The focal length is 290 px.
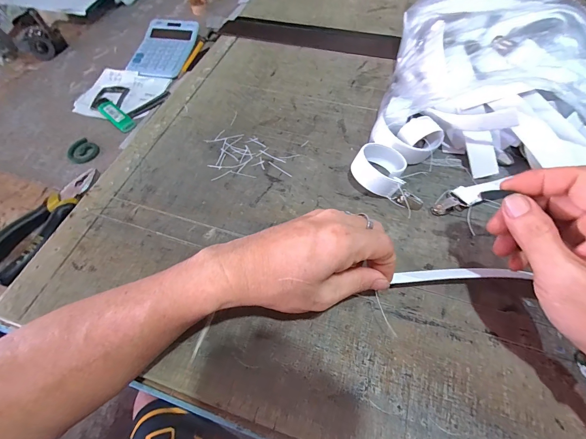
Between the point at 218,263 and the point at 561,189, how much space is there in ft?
0.794

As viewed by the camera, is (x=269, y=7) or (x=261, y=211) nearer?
(x=261, y=211)

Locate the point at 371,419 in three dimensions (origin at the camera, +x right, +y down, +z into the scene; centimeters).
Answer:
(6.0, 15.3, 22.3)

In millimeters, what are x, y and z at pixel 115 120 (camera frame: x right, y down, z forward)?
(-261, -146, 428)

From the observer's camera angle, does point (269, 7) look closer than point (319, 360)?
No

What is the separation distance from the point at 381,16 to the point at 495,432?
620mm

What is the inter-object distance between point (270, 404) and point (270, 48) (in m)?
0.511

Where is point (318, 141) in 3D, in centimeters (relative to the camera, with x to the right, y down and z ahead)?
(3.4, -10.2, 38.0)

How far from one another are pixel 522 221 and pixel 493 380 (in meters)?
0.130

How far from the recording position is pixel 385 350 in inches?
9.74

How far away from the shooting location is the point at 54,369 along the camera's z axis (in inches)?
7.78

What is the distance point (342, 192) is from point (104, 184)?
0.938 ft

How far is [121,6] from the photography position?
63.5 centimetres

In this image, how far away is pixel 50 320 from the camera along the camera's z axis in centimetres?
21.3

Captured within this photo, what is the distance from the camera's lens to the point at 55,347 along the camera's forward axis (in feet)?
0.650

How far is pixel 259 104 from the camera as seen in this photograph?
0.421 m

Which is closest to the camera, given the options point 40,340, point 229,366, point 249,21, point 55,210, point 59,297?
point 40,340

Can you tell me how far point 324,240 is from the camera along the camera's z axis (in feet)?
0.649

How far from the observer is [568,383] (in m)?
0.229

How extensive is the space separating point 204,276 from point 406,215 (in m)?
0.219

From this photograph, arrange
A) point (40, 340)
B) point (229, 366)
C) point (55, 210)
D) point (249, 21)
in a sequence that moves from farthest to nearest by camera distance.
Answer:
point (249, 21)
point (55, 210)
point (229, 366)
point (40, 340)

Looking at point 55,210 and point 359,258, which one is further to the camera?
point 55,210

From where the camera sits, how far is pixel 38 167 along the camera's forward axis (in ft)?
1.290
